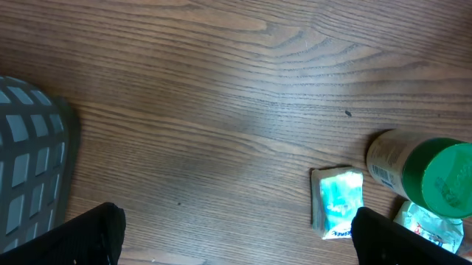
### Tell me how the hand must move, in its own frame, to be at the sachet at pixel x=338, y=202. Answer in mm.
107 mm right; 103 mm down; 122 mm forward

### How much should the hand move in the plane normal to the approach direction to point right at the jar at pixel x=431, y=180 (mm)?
160 mm right; 48 mm down

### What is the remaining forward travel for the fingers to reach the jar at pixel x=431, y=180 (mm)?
Roughly 87 mm

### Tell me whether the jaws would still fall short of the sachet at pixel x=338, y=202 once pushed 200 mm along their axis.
No

